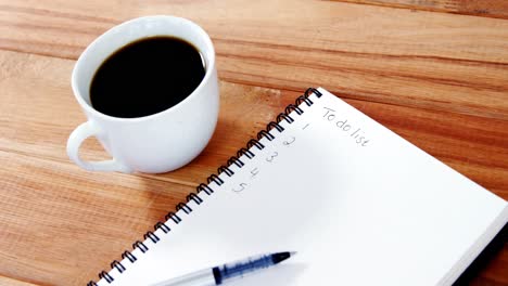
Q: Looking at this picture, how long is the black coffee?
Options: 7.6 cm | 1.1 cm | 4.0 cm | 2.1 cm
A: 7.6 cm
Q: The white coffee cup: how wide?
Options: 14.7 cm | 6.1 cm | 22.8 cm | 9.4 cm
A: 9.4 cm
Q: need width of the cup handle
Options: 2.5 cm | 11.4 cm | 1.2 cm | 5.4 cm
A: 2.5 cm
